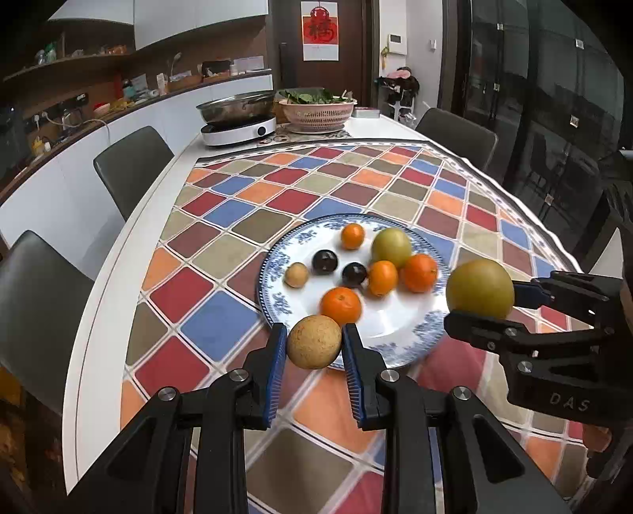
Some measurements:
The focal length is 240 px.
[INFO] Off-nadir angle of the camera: 46 degrees
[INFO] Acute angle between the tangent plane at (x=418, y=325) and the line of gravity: 71 degrees
